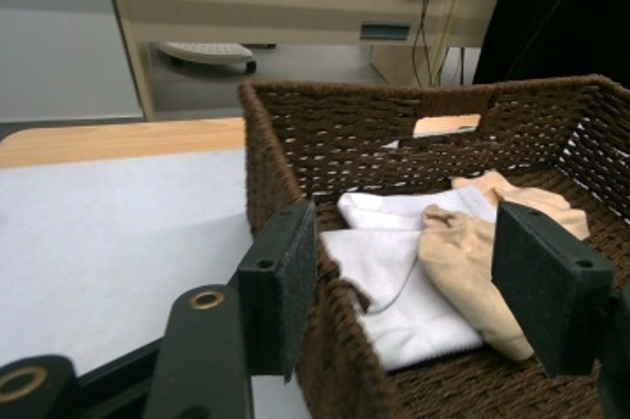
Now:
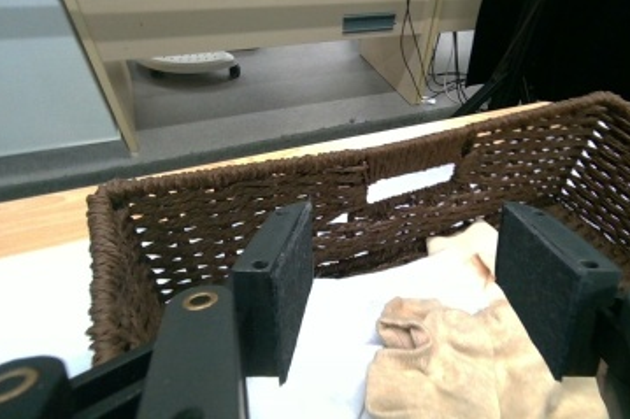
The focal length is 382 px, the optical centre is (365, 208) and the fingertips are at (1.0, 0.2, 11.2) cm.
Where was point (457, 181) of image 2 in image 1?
[480, 131]
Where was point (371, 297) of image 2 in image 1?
[410, 210]
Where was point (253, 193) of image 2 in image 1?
[338, 108]
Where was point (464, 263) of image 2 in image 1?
[482, 195]
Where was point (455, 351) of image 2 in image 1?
[479, 239]
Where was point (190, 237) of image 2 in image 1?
[287, 136]
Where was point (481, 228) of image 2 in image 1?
[495, 175]
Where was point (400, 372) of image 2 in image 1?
[442, 244]
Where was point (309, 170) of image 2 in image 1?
[380, 97]
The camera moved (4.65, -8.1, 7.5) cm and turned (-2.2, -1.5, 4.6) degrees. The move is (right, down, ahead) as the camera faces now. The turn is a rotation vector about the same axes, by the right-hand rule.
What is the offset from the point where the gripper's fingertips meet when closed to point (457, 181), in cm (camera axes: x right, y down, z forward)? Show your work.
In image 1: (480, 131)
Lens distortion: small
Corrected for the turn = (480, 131) rotated by (2.2, 1.5, -4.6) degrees = (485, 105)
Shift in y = 105 - 181 = -76 px
Pixels from centre = 105 - 208 = -103 px
Depth = (focal length · move down - pixels from centre · move ahead) / shift = (382 · (-8.1) - (-103) · 7.5) / (-76) = (-3094.2 - (-772.5)) / (-76) = -2321.7 / (-76) = 30.5 cm
Right of the camera = (x - centre x) · depth / focal length = (457 - 365) · 30.5 / 382 = 7.3 cm
Down from the camera = (y - centre y) · depth / focal length = (181 - 208) · 30.5 / 382 = -2.2 cm
Offset = (right, down, depth) - fingertips = (7.3, -2.2, 30.5) - (1.0, 0.2, 11.2) = (6.3, -2.4, 19.3) cm
Would the fingertips close on that exact spot? no
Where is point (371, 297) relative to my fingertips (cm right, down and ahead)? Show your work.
In image 1: (410, 210)
Lens distortion: small
Corrected for the turn = (410, 210) rotated by (2.2, 1.5, -4.6) degrees = (420, 191)
Shift in y = 191 - 297 = -106 px
Pixels from centre = 191 - 208 = -17 px
Depth = (focal length · move down - pixels from centre · move ahead) / shift = (382 · (-8.1) - (-17) · 7.5) / (-106) = (-3094.2 - (-127.5)) / (-106) = -2966.7 / (-106) = 28.0 cm
Right of the camera = (x - centre x) · depth / focal length = (371 - 365) · 28.0 / 382 = 0.4 cm
Down from the camera = (y - centre y) · depth / focal length = (297 - 208) · 28.0 / 382 = 6.5 cm
Offset = (right, down, depth) - fingertips = (0.4, 6.5, 28.0) - (1.0, 0.2, 11.2) = (-0.6, 6.3, 16.8) cm
Would the fingertips close on that exact spot? no
